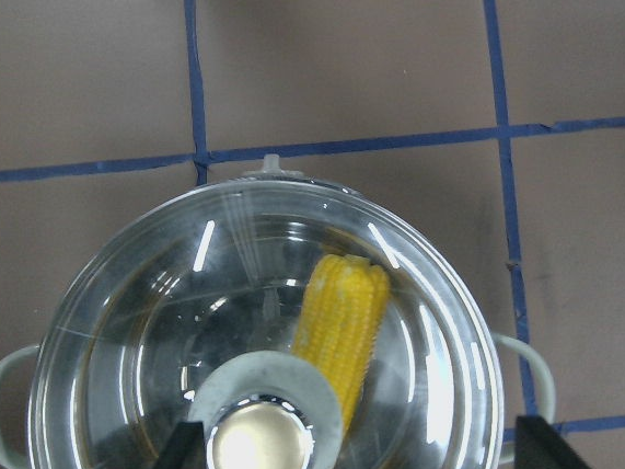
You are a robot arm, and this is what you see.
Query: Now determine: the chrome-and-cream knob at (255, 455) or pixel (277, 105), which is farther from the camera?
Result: Pixel (277, 105)
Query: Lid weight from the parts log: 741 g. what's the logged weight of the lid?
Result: 741 g
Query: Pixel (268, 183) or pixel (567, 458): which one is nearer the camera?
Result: Pixel (567, 458)
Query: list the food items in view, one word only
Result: Corn
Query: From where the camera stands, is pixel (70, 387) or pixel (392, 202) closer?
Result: Pixel (70, 387)
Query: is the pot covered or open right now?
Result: It's covered, with a clear lid sitting on top.
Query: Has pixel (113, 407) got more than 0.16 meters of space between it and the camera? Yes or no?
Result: Yes
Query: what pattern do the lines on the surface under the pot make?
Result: Blue lines form a grid between brownish tiles.
